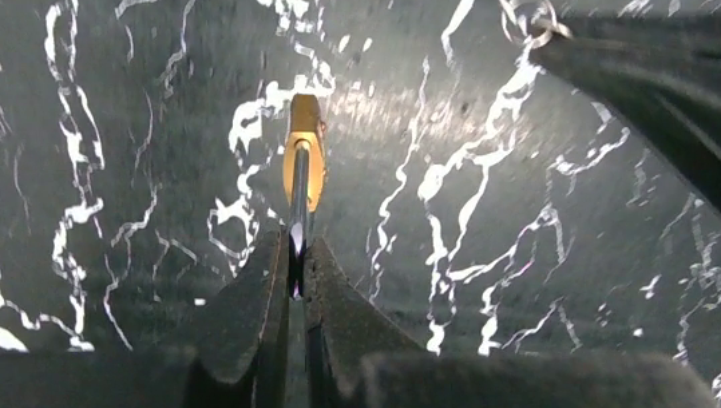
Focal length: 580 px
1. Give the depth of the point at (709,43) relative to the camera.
14.6 centimetres
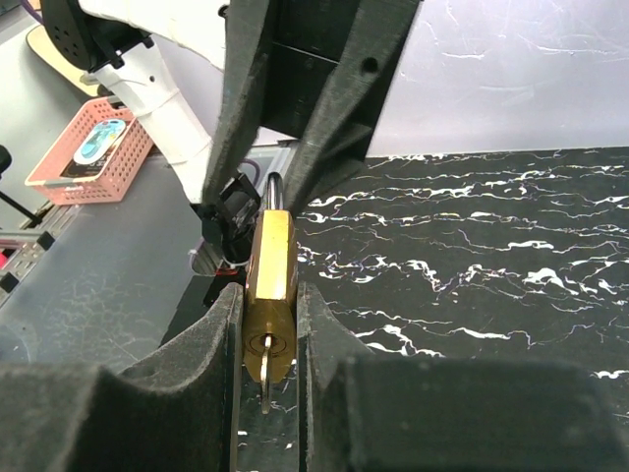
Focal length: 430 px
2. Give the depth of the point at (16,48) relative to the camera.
217.4 centimetres
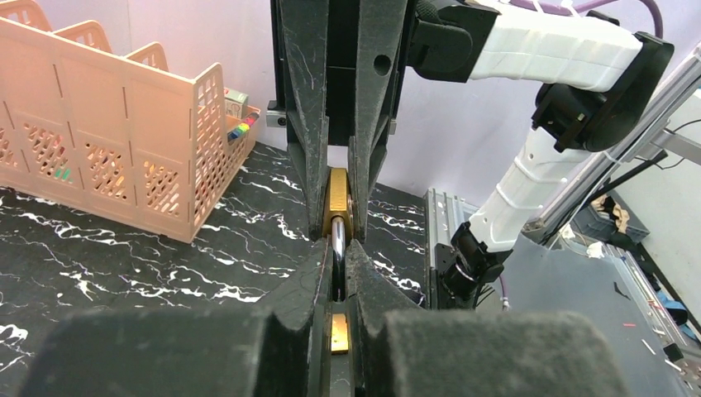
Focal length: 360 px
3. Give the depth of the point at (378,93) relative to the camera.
16.1 centimetres
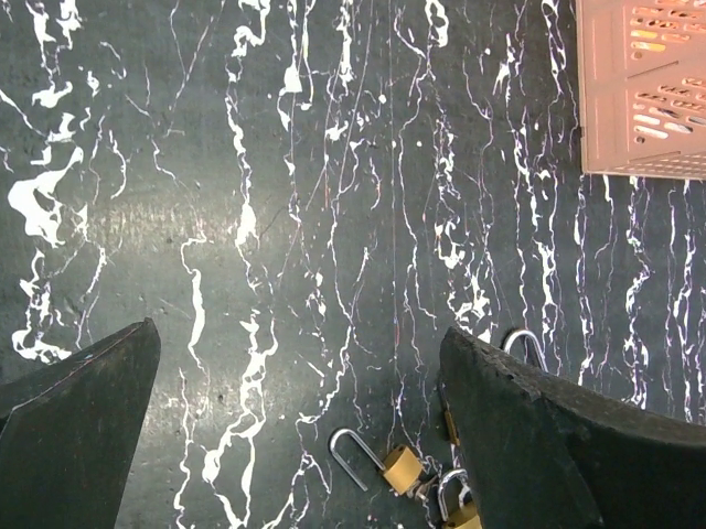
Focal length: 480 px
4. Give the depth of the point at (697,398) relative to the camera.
67.6 centimetres
